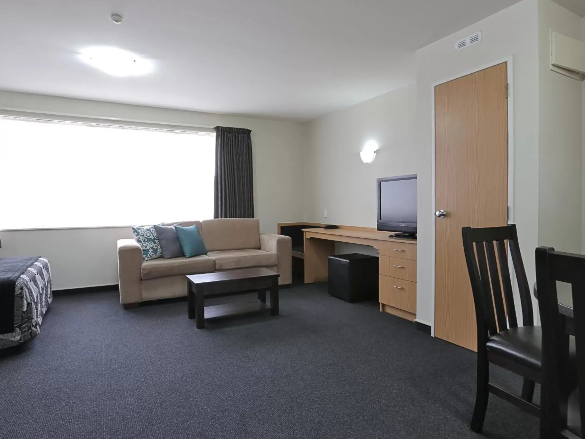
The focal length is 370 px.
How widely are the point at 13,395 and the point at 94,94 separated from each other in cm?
348

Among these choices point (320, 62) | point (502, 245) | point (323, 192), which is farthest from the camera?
point (323, 192)

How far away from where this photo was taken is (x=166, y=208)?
17.8 ft

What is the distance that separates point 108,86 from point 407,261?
371 cm

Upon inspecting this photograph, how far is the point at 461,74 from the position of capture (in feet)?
8.95

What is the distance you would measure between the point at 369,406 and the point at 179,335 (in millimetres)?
1872

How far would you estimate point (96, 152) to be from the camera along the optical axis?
506 centimetres

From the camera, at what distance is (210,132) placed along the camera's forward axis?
5.67 metres

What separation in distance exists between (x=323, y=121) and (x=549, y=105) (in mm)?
3732

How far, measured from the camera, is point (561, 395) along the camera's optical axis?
38.4 inches

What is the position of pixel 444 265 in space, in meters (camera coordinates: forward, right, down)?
(2.88, 1.21, 0.36)

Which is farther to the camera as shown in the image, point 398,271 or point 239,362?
point 398,271

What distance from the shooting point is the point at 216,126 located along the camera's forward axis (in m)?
5.63

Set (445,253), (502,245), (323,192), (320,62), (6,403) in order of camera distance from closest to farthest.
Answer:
(502,245)
(6,403)
(445,253)
(320,62)
(323,192)

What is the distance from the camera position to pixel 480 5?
2413mm

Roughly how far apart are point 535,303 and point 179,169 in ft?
15.4

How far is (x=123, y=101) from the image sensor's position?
16.3ft

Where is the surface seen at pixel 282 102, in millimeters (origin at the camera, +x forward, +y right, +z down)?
(4967, -115, -1542)

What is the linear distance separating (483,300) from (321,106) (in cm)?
404

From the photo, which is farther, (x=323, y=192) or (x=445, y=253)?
(x=323, y=192)

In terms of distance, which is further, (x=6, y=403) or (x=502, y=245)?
(x=6, y=403)

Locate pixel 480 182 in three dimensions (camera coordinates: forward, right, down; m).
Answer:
(2.60, 1.36, -0.27)

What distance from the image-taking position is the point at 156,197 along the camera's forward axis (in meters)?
5.38
